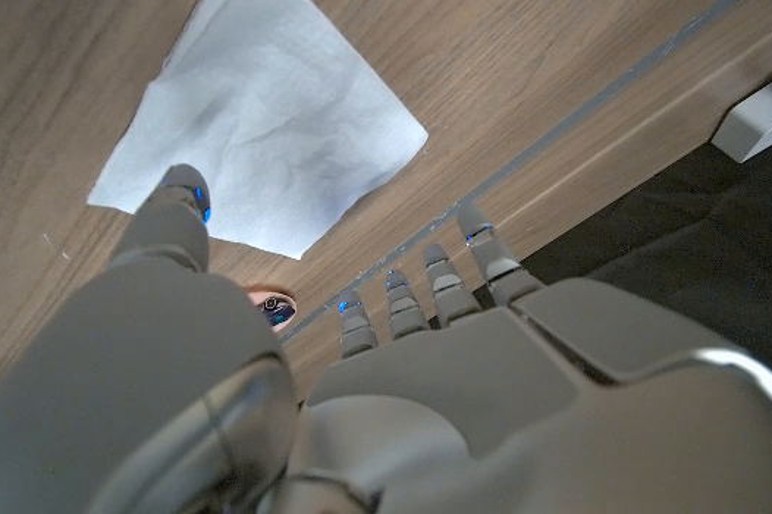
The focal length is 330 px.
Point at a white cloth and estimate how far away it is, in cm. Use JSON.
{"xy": [269, 109], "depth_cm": 17.2}
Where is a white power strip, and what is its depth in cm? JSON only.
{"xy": [744, 122], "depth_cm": 36.8}
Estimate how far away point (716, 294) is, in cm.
38.9
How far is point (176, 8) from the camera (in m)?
0.13
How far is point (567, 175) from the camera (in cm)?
36.1
